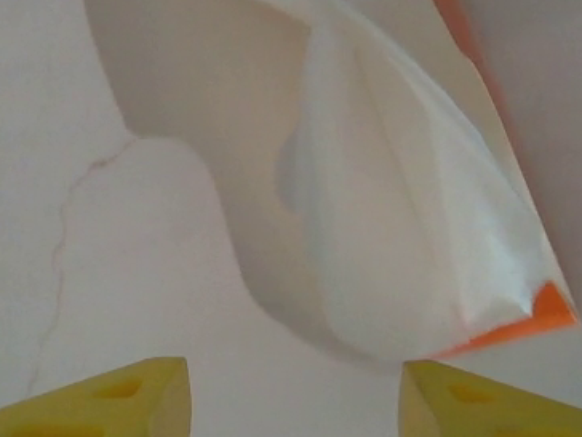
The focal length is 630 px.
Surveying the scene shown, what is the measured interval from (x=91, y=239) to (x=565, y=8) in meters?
0.199

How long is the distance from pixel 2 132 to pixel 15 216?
0.124ft

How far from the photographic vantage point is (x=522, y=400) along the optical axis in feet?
0.258

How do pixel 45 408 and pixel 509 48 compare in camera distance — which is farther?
pixel 509 48

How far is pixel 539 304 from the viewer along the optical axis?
0.683ft

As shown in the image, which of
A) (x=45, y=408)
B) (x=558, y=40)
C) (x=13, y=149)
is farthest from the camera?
(x=13, y=149)

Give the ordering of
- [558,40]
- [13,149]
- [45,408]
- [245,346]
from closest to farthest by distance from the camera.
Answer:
[45,408] → [558,40] → [245,346] → [13,149]

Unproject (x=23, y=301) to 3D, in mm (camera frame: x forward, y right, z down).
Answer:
(273, -116, 36)

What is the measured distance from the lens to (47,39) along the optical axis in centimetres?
26.3

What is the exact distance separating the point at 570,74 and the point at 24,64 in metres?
0.218

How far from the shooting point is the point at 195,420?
25.2 cm

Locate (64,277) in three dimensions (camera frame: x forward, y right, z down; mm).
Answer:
(267, -95, 25)

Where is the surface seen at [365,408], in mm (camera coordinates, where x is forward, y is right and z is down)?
(233, 27, 68)

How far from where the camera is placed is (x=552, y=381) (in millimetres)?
214

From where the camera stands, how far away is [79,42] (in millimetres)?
259

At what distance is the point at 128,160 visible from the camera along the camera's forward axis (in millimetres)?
255

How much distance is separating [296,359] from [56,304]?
107 millimetres

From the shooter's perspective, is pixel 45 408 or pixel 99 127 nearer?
pixel 45 408

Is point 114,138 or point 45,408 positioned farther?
point 114,138

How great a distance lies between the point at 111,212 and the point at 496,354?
0.516 feet

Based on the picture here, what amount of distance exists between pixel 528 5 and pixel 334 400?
0.509ft

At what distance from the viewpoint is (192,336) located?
0.251 m

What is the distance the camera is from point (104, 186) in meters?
0.259
